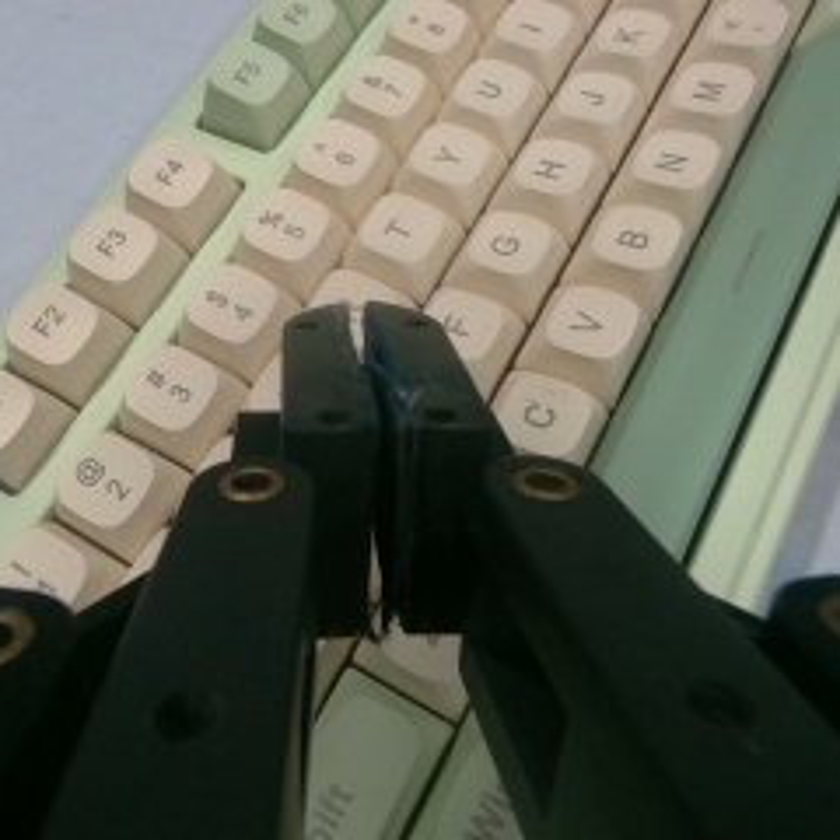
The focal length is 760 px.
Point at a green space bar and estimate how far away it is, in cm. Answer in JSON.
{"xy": [663, 453], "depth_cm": 11.5}
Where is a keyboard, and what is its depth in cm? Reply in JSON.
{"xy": [600, 176], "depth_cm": 14.1}
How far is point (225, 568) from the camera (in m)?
0.07
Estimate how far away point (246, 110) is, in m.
0.15
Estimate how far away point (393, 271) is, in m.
0.14
